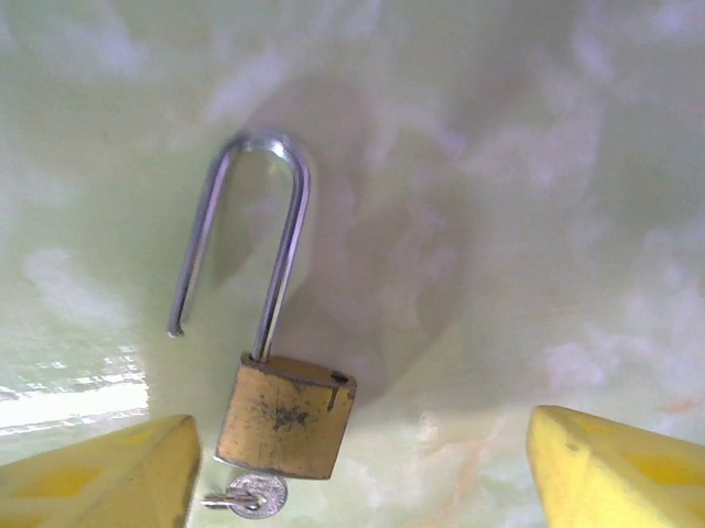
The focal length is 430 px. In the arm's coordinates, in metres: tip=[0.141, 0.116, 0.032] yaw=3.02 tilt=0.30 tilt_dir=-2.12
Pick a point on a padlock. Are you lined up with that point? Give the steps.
Padlock: pixel (288, 416)
Going straight down, the gripper lands at: (355, 400)
Error right in the picture ≈ -0.017 m
Error up in the picture ≈ -0.002 m
Picture right, in the arm's axes = (cos(yaw), sin(yaw)) = (cos(3.02), sin(3.02)) = (-0.993, 0.121)
Picture up, in the arm's axes = (-sin(yaw), cos(yaw)) = (-0.121, -0.993)
Move = error right * picture right + error up * picture up = -0.017 * (-0.993, 0.121) + (-0.002) * (-0.121, -0.993) = (0.017, 0.000) m
Target = tip + move = (0.141, 0.116) + (0.017, 0.000) = (0.158, 0.116) m
Distance to move = sqrt(0.017^2 + 0.000^2) = 0.017 m
Lined up (within 0.02 m)? 0.017 < 0.02, so yes
